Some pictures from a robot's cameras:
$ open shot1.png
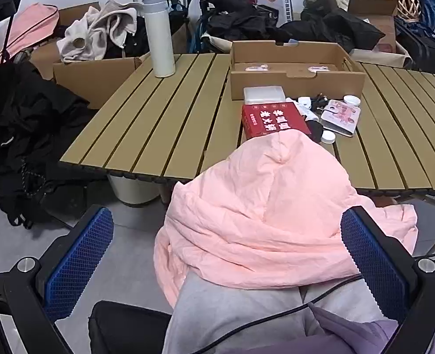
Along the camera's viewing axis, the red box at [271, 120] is 46 cm out.
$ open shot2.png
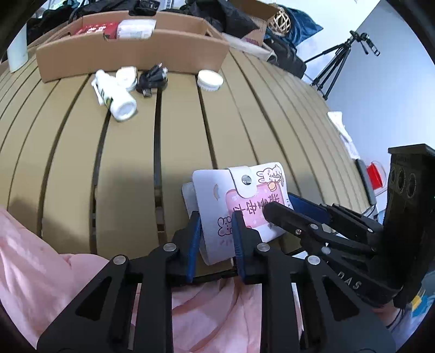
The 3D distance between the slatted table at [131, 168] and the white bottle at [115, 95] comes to 8 cm.
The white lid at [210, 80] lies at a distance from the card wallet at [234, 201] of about 18 cm.
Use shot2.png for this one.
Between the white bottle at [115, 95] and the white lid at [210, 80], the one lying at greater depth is the white lid.
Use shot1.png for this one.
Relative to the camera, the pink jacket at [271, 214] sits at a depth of 30 cm.
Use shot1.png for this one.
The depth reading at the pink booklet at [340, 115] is 48 cm.
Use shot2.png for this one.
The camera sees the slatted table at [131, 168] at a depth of 13 cm.
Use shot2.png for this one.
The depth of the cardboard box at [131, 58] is 17 cm.
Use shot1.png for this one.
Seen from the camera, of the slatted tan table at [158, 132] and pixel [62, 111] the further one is pixel [62, 111].
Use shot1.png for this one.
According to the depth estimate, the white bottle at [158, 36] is 60 cm from the camera.
